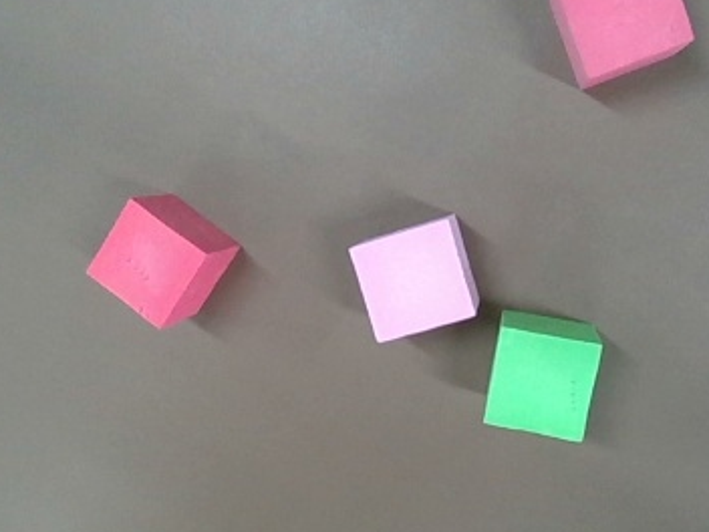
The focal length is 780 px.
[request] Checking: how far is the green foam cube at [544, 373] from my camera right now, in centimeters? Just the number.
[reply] 45.4
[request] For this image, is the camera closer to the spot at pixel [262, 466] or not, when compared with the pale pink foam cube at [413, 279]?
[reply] Nope.
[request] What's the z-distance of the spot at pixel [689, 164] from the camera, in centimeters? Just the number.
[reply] 47.8
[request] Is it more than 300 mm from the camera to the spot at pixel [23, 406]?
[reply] Yep.
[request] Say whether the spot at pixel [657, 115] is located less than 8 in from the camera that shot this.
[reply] Nope.
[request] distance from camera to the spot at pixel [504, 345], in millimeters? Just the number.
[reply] 457
